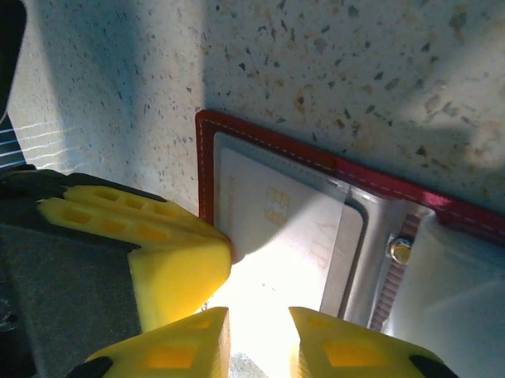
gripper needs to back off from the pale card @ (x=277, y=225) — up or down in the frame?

down

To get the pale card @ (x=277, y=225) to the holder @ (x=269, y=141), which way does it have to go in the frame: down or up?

up

